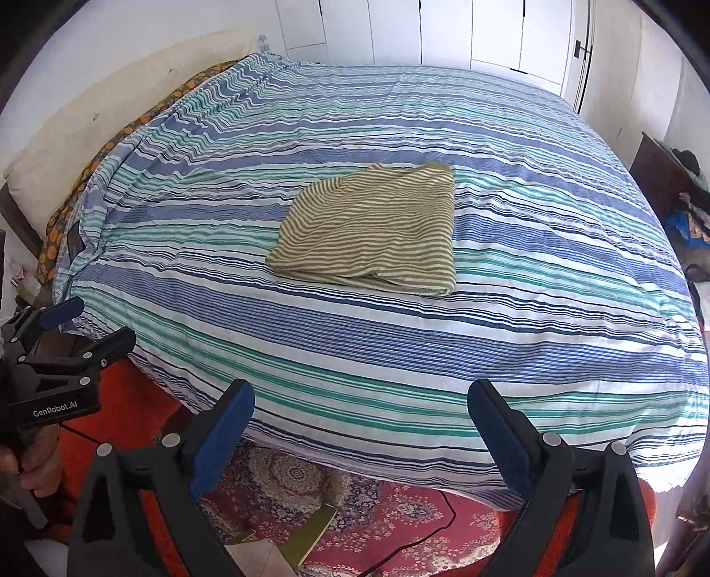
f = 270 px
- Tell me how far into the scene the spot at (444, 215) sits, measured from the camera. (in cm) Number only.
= 36.6
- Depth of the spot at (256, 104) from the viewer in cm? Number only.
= 83.2
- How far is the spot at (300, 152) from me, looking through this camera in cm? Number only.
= 55.1
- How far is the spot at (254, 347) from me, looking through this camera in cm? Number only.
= 29.6
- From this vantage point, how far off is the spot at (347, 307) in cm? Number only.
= 31.0
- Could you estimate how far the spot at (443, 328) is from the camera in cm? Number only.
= 28.4
